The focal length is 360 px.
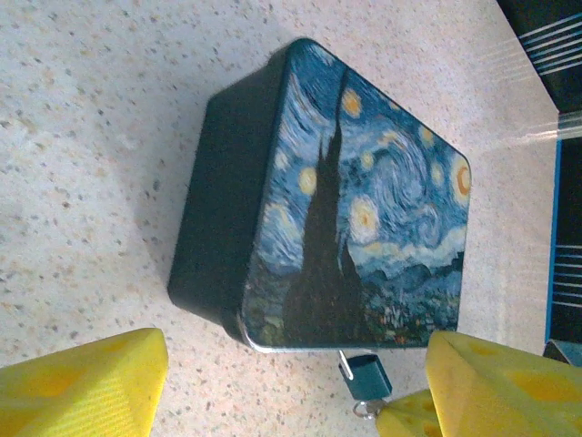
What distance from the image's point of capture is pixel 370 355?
212 mm

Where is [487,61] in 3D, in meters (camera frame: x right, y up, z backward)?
(0.262, 0.208, -0.467)

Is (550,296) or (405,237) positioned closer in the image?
(405,237)

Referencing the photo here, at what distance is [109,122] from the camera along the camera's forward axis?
0.545ft

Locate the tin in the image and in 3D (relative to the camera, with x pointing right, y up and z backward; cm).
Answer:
[364,200], at (3.5, 0.8, -17.0)

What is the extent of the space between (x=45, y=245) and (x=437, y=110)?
1.201ft

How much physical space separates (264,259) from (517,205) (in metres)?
0.538

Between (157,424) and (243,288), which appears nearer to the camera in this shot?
(243,288)

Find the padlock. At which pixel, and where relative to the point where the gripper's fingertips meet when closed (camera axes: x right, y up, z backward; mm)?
(367, 373), offset (44, -57, -114)

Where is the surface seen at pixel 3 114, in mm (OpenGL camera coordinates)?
(-116, 42, -141)

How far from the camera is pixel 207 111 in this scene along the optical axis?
19.5cm

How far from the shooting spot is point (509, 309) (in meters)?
0.504

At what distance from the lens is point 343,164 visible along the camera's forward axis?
16.0cm

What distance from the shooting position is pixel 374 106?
0.176 metres

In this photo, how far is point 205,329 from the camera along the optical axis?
19.7 centimetres

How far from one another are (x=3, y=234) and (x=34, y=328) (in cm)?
4.1

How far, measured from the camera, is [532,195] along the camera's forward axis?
0.580 metres

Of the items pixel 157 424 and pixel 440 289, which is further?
pixel 440 289

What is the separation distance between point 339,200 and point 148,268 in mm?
101
